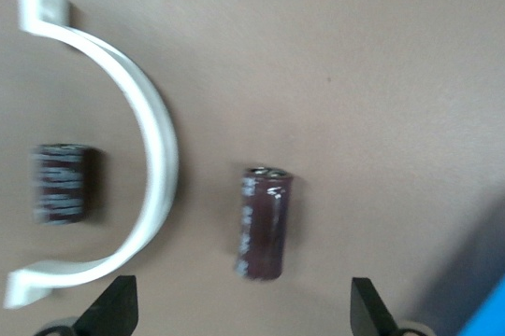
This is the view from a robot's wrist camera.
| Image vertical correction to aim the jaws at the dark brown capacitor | Up |
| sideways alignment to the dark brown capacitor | Right 1.0 cm |
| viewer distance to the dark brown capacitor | 20.2 cm |
